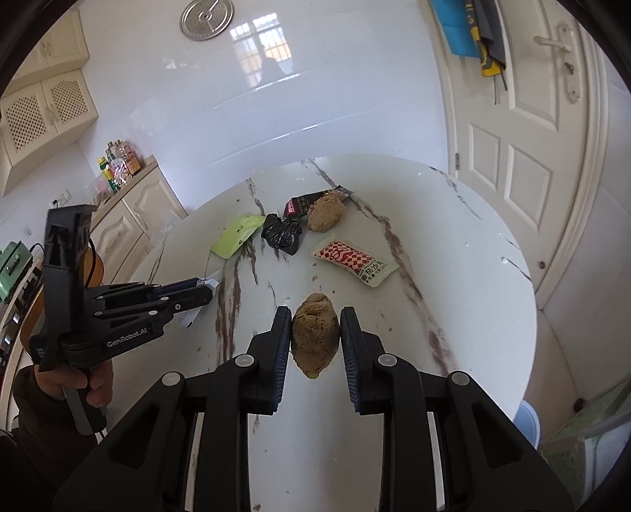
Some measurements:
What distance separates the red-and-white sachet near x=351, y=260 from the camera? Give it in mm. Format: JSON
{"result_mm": 222}
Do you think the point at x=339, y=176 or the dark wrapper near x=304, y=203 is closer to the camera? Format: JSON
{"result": "dark wrapper near x=304, y=203"}
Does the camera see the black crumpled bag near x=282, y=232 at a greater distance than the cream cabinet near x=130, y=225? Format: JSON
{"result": false}
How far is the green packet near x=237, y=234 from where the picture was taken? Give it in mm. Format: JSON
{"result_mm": 314}
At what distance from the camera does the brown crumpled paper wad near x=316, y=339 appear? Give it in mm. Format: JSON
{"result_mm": 106}
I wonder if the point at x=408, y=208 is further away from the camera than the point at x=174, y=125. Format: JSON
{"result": false}
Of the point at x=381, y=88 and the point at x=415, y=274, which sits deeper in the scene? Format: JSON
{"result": "point at x=381, y=88"}
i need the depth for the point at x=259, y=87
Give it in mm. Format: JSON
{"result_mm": 1023}
